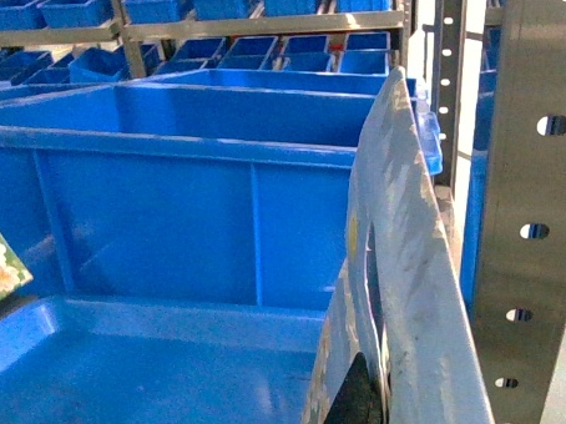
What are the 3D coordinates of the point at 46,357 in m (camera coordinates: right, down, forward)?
(-0.199, 0.124, 0.437)

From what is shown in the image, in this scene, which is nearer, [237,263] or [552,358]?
[552,358]

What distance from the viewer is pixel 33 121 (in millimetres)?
612

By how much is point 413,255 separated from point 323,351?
0.304 ft

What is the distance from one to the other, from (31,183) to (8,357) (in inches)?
5.81

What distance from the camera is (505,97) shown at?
0.188 m

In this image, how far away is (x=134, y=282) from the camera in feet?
1.554

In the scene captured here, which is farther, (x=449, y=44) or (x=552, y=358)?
(x=449, y=44)

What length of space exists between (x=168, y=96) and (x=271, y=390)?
1.723 ft

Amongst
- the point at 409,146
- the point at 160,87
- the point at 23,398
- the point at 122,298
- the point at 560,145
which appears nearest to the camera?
the point at 409,146

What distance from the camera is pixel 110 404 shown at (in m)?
0.379

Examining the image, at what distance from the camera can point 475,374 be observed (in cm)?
6.5

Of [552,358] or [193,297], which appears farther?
[193,297]

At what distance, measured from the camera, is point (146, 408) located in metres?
0.372

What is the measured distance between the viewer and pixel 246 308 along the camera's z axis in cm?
44.2

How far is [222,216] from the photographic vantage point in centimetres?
42.4

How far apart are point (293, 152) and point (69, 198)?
0.206m

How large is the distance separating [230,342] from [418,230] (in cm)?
37.9

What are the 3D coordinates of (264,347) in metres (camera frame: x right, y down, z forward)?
(-0.015, 0.117, 0.429)

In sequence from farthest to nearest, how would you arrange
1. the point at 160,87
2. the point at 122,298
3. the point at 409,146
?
the point at 160,87, the point at 122,298, the point at 409,146

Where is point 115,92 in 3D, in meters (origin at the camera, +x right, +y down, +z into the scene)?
(-0.246, -0.175, 0.789)

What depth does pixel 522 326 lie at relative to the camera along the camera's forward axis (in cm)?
23.4

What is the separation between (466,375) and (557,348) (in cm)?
21.4
